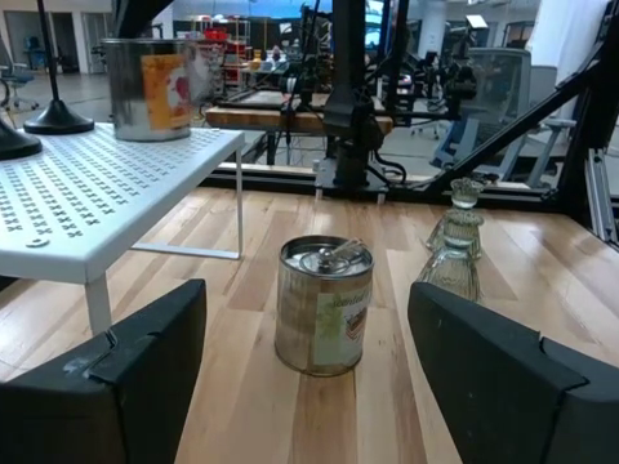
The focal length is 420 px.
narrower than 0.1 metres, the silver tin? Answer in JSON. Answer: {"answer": true}
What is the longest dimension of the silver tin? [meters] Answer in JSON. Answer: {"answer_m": 0.112}
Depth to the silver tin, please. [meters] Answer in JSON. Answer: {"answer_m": 0.307}
